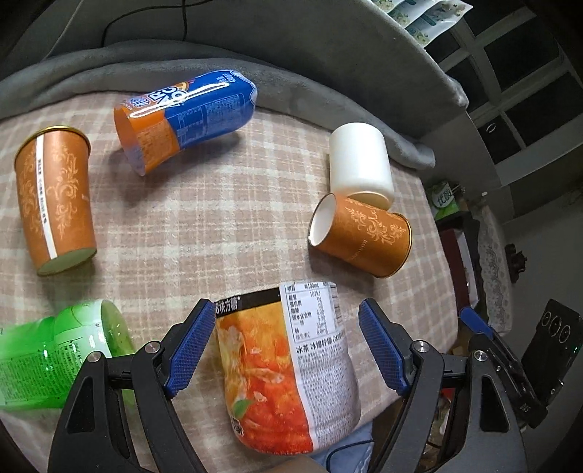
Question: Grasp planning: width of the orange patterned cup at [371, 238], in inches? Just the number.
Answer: 2.2

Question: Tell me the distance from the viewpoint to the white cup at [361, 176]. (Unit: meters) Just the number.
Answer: 0.202

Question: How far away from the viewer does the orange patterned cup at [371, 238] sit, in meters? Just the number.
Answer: 0.185

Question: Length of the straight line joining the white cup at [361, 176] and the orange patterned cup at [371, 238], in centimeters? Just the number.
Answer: 6.3

